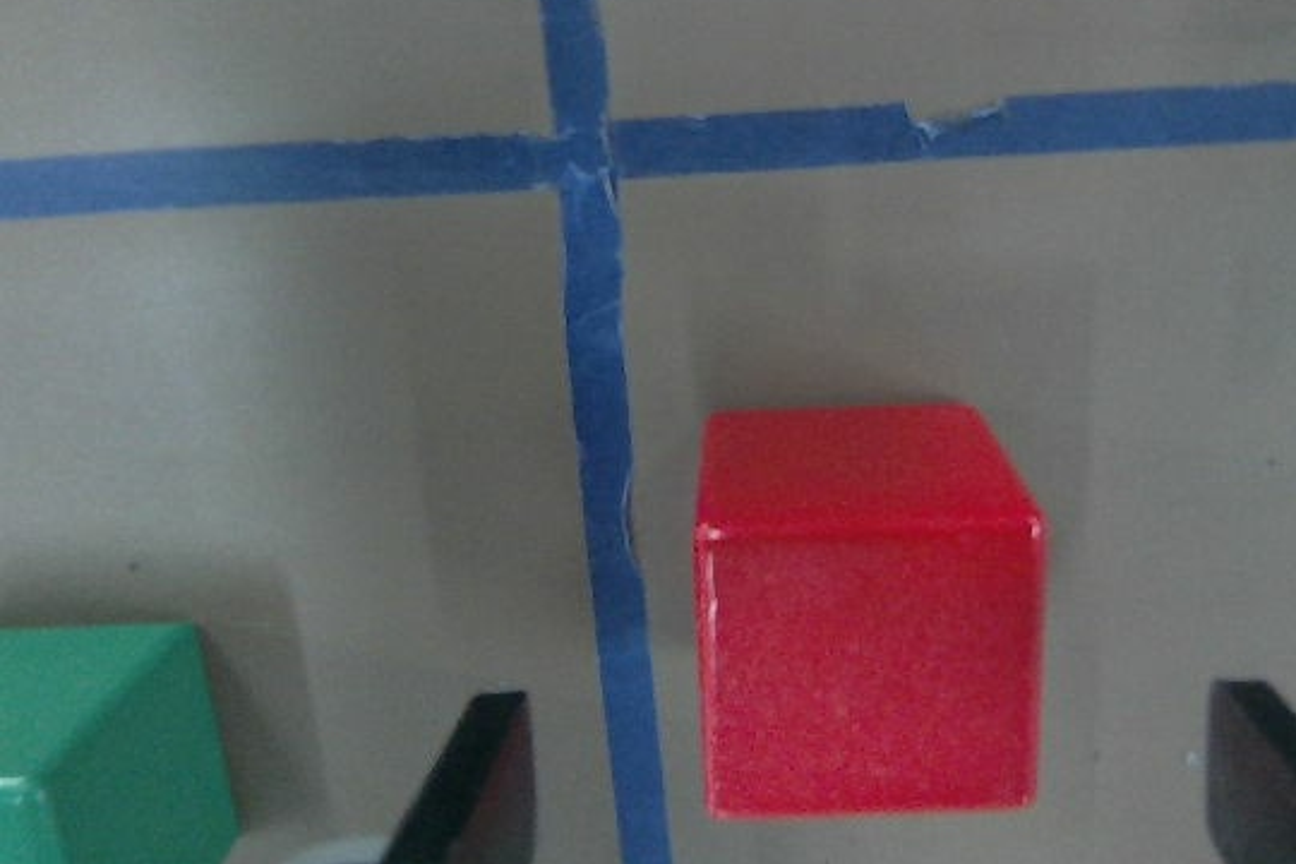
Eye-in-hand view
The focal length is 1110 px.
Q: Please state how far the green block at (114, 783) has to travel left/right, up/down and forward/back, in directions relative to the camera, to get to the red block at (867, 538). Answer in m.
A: Right by 0.118 metres, up by 0.044 metres, back by 0.025 metres
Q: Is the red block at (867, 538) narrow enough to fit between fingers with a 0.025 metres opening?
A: No
